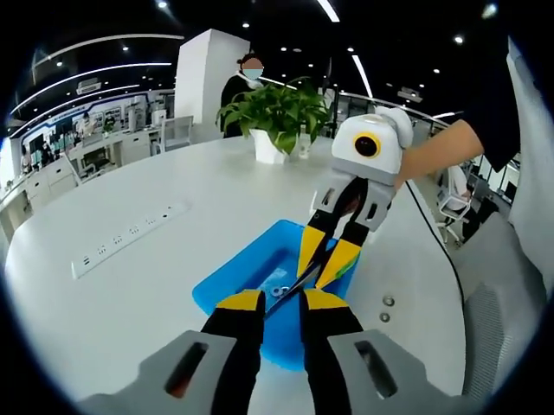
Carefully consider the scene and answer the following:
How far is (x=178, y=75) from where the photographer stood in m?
2.343

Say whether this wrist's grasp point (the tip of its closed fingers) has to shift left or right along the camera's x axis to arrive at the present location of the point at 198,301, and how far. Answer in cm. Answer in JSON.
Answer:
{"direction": "left", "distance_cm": 7.7}

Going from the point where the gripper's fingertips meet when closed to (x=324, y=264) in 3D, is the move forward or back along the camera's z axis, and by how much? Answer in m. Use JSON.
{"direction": "forward", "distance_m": 0.029}

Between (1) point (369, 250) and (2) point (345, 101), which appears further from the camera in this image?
(2) point (345, 101)

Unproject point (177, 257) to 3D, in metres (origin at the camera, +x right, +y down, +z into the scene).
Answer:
(-0.158, 0.073, 0.240)

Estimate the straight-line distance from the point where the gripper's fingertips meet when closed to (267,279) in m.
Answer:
0.120

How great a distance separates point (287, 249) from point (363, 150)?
18.2cm

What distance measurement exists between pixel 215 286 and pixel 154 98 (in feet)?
20.605

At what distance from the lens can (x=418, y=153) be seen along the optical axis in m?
0.208

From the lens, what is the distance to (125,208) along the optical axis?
12.83 inches

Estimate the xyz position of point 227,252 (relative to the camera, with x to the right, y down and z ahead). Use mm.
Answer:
(-81, 67, 266)

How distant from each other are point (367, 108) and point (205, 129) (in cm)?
493.3

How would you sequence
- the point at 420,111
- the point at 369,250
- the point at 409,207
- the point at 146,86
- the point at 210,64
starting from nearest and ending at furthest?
the point at 369,250 < the point at 409,207 < the point at 210,64 < the point at 146,86 < the point at 420,111

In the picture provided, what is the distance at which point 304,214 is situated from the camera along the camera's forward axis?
38.3 cm

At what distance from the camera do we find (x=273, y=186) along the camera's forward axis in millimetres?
498

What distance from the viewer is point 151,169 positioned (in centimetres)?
56.5

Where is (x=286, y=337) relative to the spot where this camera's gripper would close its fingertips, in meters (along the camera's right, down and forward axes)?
(0.002, 0.078, 0.043)

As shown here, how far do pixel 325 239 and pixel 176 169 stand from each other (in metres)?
0.617

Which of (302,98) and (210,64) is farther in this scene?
(210,64)

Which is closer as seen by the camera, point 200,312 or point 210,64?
point 200,312

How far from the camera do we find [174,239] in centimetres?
27.3

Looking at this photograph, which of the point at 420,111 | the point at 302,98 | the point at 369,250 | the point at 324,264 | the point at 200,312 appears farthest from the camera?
the point at 420,111

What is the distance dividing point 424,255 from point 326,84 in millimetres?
1810

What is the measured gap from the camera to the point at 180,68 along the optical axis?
2264 millimetres

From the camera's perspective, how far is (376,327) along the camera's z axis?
0.167 metres

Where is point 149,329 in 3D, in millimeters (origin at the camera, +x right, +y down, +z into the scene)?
(-149, 138, 132)

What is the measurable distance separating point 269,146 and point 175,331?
2.039ft
